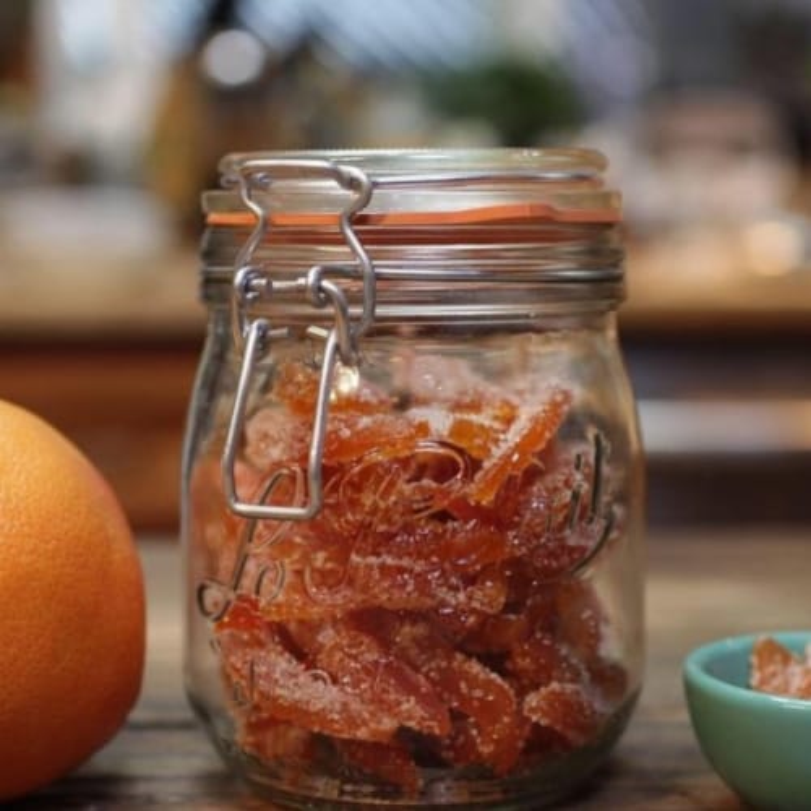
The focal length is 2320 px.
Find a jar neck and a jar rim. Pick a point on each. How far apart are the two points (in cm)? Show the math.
Jar neck: at (446, 273), depth ≈ 53.9 cm
Jar rim: at (414, 187), depth ≈ 53.6 cm
Offset across the image ≈ 2.1 cm
Depth offset = 53.9 - 53.6 = 0.3 cm
Distance = √(offset across the image² + depth offset²) = √(2.1² + 0.3²) = 2.1 cm
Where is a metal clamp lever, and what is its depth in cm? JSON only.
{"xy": [317, 299], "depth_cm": 52.9}
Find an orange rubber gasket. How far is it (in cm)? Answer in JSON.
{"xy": [427, 216], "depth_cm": 53.6}
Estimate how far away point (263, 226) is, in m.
0.54
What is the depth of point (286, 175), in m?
0.55
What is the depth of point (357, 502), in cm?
52.7
